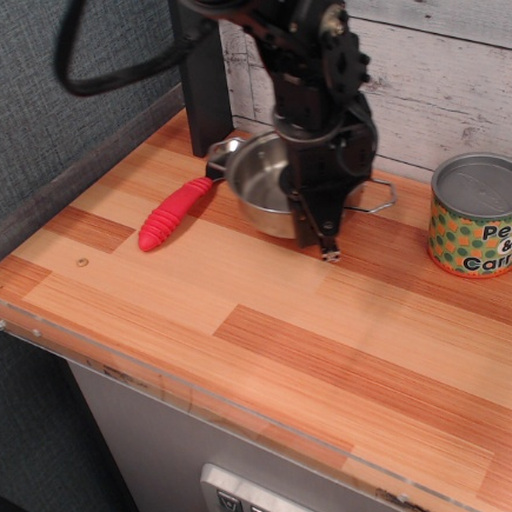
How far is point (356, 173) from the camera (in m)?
0.424
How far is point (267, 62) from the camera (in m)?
0.370
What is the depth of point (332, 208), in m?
0.416
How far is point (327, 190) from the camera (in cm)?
42.4
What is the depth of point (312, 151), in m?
0.399
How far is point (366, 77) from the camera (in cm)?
38.9
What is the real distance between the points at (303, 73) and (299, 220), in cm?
10.2
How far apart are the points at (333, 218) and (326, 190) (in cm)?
2.2
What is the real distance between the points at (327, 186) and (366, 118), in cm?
5.0
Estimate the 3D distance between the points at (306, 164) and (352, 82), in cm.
5.6
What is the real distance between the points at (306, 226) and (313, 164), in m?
0.049
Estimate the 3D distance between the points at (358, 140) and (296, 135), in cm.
3.7
